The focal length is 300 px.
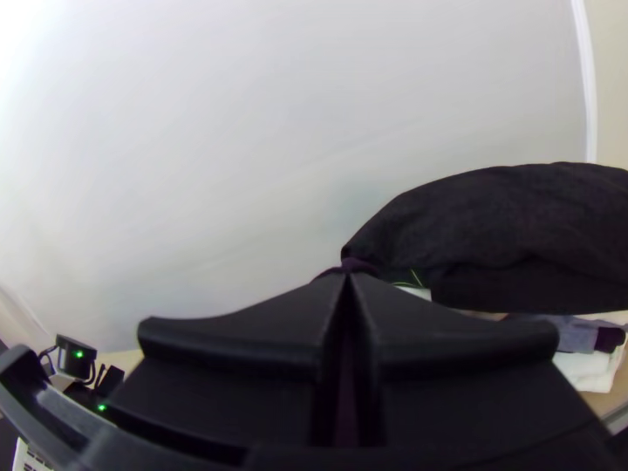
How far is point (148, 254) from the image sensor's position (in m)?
0.56

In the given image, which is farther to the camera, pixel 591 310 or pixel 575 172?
pixel 575 172

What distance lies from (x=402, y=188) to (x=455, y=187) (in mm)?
218

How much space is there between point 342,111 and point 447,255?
0.973ft

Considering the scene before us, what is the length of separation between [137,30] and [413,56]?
44.9cm

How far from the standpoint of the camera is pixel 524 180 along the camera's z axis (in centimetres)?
23.3

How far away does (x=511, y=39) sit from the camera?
1.152 ft

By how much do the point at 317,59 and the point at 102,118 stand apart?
0.39 m

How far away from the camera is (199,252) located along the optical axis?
0.56 m

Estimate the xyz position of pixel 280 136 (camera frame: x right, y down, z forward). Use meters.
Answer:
(-0.055, -0.152, 0.448)

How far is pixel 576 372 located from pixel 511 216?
0.18 metres

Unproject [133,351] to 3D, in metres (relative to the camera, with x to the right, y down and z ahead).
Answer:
(-0.462, 0.306, 0.621)

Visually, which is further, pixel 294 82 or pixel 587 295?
pixel 294 82

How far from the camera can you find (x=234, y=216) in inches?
20.47

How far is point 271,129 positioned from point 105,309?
0.66 meters

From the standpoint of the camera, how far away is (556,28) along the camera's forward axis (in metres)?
0.32

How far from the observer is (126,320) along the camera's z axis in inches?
26.44

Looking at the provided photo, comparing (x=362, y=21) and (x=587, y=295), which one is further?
(x=362, y=21)

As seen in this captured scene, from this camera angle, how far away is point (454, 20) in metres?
0.34

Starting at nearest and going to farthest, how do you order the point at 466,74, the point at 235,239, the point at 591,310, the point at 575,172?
the point at 591,310 → the point at 575,172 → the point at 466,74 → the point at 235,239

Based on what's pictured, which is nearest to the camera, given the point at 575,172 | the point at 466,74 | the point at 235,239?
the point at 575,172

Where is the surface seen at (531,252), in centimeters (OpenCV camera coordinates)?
(15.8, 1.7, 17.8)

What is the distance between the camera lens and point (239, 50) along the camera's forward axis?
0.37m
